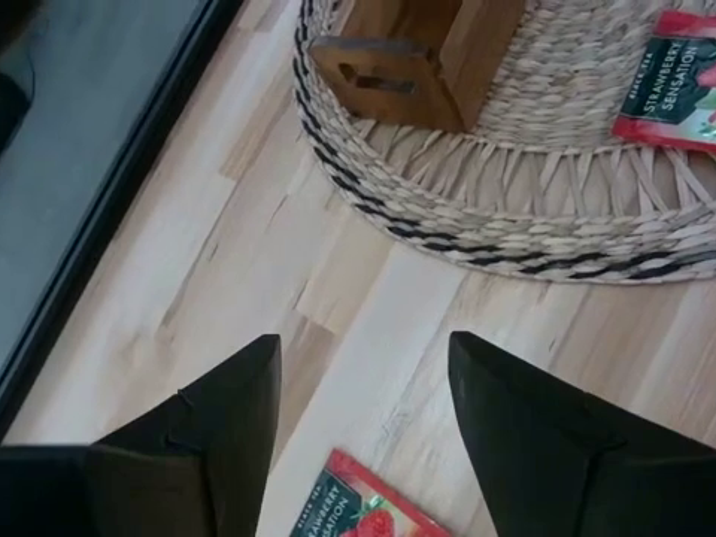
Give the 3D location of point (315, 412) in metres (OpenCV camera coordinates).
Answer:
(-0.024, 0.079, 0.263)

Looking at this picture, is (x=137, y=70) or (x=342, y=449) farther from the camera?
(x=137, y=70)

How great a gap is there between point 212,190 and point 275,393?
0.913 feet

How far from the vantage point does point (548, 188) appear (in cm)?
24.3

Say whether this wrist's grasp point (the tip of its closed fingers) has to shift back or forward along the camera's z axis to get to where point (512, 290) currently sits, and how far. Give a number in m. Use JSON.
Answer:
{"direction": "forward", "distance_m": 0.130}

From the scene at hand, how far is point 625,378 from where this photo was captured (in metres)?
0.210

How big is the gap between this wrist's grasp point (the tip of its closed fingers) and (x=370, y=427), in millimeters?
152

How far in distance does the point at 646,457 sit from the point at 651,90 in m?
0.226

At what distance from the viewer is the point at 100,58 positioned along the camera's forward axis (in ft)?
6.857

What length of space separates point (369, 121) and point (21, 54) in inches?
117.97

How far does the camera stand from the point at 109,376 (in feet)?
1.102

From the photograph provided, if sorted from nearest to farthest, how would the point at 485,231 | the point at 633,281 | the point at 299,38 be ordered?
the point at 633,281, the point at 485,231, the point at 299,38

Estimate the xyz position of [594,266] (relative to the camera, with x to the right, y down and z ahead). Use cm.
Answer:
(10.6, -0.1, 22.4)

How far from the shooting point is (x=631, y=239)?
0.220 meters

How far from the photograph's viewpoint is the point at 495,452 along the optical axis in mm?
85

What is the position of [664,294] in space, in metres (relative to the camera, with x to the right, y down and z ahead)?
(0.130, 0.011, 0.213)

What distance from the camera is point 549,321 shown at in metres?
0.229

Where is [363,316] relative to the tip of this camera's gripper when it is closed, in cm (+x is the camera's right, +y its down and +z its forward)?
(0.0, 0.7, 15.9)

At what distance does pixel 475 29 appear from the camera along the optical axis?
0.779 ft

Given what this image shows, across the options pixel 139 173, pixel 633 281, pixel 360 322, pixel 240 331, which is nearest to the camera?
pixel 633 281

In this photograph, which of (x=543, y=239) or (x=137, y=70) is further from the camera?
(x=137, y=70)

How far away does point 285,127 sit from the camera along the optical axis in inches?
13.15

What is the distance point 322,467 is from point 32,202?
2.273 m

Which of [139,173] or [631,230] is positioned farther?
[139,173]

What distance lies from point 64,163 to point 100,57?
1.722 feet

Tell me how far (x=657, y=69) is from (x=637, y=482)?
24.0 centimetres

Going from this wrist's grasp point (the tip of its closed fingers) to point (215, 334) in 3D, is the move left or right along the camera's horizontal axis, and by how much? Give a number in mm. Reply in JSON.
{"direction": "left", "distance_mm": 95}
